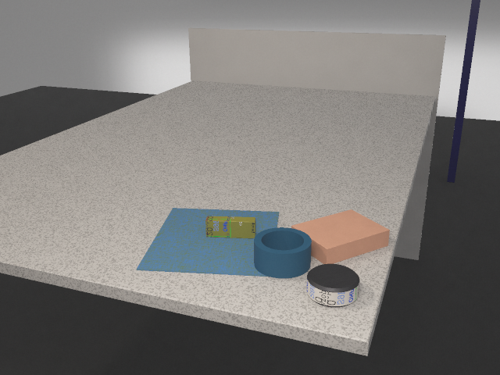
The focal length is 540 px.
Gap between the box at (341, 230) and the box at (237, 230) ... 7.2 cm
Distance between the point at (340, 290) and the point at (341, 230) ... 20.5 cm
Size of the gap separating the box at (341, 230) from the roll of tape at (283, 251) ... 1.4 cm
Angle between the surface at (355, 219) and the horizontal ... 0 degrees
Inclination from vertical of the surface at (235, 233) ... 0 degrees
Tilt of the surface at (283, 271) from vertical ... 0 degrees
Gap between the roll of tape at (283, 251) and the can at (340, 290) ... 3.0 cm
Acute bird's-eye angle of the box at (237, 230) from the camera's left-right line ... 5 degrees
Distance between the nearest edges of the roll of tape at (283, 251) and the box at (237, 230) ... 5.9 cm
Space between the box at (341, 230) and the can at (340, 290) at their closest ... 4.8 cm
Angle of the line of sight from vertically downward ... 68 degrees
